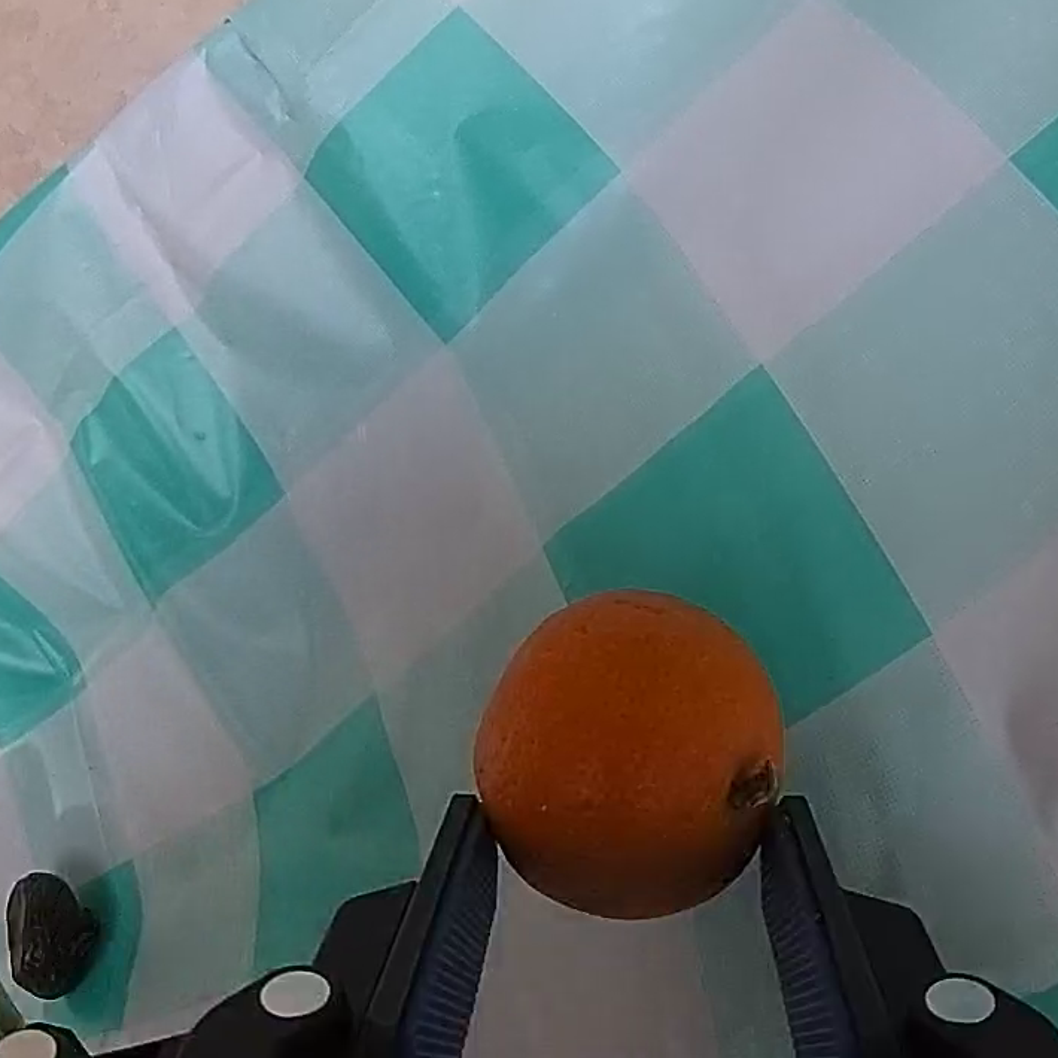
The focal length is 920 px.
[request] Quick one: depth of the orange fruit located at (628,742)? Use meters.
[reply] Close to 0.107 meters.
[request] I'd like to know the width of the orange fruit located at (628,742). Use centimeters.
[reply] About 3.8 centimeters across.
